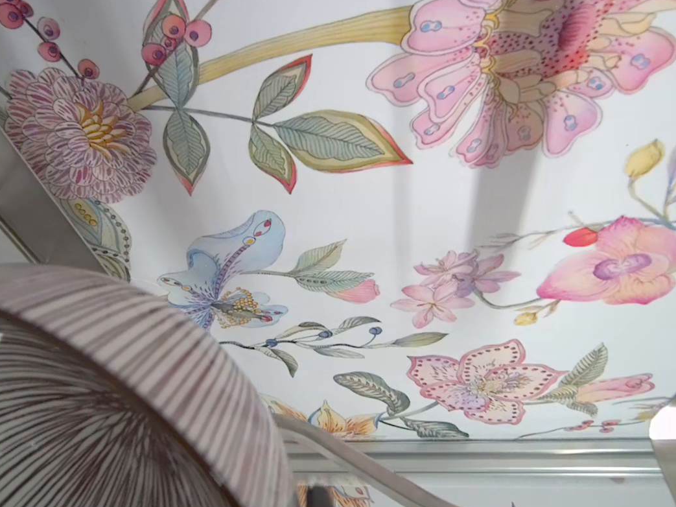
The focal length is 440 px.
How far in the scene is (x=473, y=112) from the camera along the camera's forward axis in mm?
256

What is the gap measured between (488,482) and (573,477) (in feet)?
0.325

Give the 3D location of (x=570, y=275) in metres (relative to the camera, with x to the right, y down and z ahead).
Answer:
(0.175, 0.017, 0.357)

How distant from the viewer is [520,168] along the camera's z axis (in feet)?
0.935

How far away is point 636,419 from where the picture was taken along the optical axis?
0.526 meters

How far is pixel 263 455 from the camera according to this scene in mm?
72

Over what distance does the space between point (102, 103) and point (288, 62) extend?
10.8cm

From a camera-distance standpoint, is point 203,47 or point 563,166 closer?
point 203,47

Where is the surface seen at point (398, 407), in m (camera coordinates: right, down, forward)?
(0.067, 0.170, 0.519)

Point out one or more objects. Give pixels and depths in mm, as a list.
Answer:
- purple-lined bowl (32, 465): 105 mm

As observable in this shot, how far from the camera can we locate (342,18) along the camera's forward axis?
0.215 meters

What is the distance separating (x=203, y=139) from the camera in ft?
0.847

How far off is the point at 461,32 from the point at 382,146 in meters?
0.071

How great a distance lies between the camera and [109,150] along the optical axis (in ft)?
0.836

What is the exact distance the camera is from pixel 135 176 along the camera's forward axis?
27.2 cm

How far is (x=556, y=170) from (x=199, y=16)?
22.4 cm

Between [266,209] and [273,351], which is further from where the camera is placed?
[273,351]

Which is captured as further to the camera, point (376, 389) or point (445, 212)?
point (376, 389)
